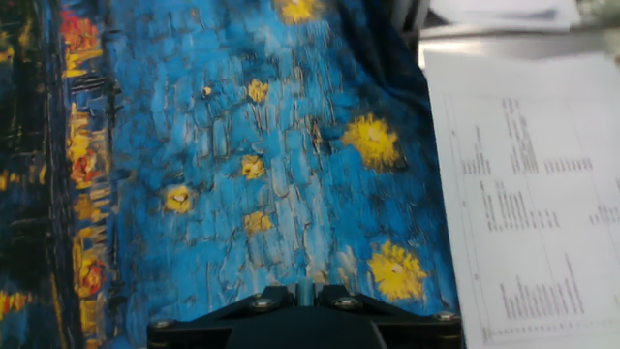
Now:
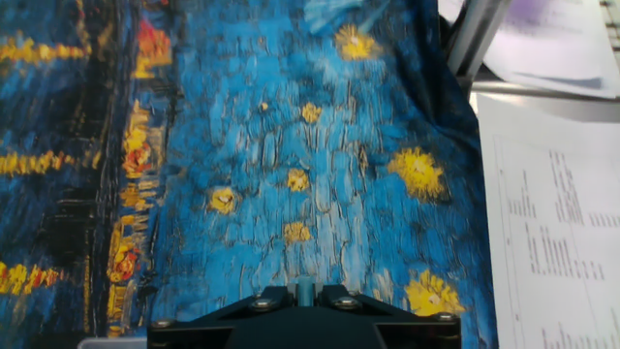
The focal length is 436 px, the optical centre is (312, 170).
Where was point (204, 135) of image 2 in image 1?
[149, 131]
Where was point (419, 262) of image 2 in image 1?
[380, 234]
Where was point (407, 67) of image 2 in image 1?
[353, 23]
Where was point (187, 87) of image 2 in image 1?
[123, 80]
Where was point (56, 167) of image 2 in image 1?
[3, 187]
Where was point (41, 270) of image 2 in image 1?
[8, 296]
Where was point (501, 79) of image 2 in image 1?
[451, 23]
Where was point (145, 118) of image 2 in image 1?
[85, 121]
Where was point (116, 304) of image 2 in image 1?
[89, 318]
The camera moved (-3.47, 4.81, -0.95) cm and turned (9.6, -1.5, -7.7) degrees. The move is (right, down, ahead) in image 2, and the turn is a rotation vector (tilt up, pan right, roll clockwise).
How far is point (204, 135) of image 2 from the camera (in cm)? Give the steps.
Same point in image 1: (149, 131)
Lens distortion: small
Without the rotation = (149, 131) rotated by (-9.6, 1.5, 7.7) degrees = (164, 184)
Shift in y = 184 - 135 = 49 px
Pixels from centre = 184 - 170 = 14 px
Depth = (focal length * move down - pixels from centre * move ahead) / shift = (436 * 4.81 - 14 * (-0.95)) / 49 = (2097.16 - (-13.3)) / 49 = 2110.46 / 49 = 43.1 cm
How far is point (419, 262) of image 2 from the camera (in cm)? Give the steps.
Same point in image 1: (380, 234)
Lens distortion: small
Without the rotation = (380, 234) rotated by (-9.6, 1.5, 7.7) degrees = (380, 321)
Shift in y = 321 - 262 = 59 px
Pixels from centre = 321 - 170 = 151 px
Depth = (focal length * move down - pixels from centre * move ahead) / shift = (436 * 4.81 - 151 * (-0.95)) / 59 = (2097.16 - (-143.45)) / 59 = 2240.61 / 59 = 38.0 cm
